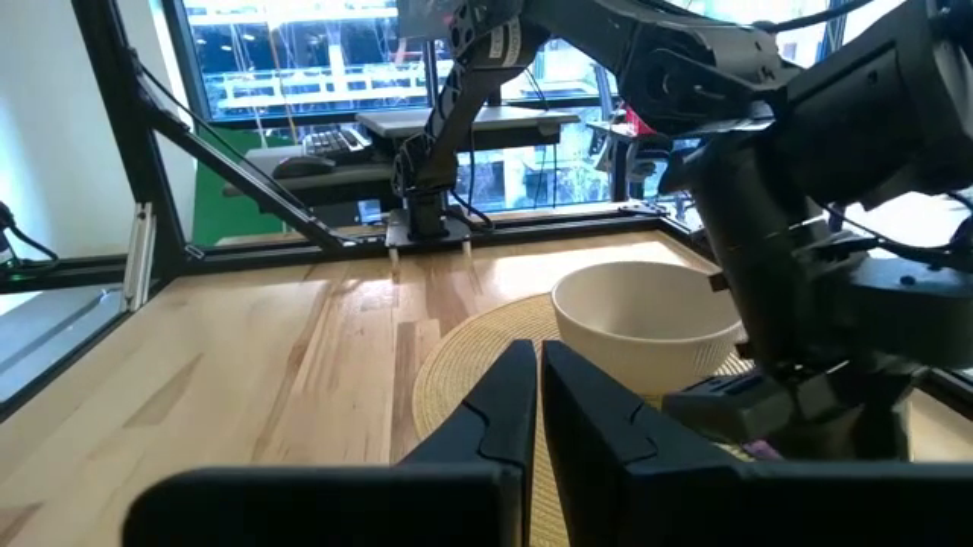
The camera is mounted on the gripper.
Operator: Tell me the gap between the fingertips and the bowl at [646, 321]. [millimeters]
Robot: 338
